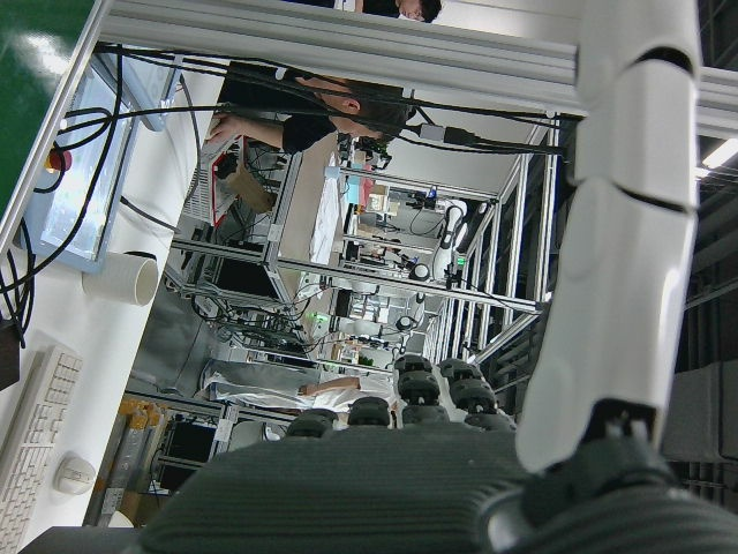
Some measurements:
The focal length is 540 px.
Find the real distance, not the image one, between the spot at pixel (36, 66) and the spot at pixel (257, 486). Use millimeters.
~318 mm
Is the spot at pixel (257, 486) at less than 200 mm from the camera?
Yes.
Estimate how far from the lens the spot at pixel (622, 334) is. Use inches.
It's roughly 3.5 in from the lens.
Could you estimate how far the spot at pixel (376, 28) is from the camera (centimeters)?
Close to 51.8 cm.
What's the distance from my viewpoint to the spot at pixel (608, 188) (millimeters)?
96 mm, roughly.
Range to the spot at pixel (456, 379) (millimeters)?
It's 233 mm away.
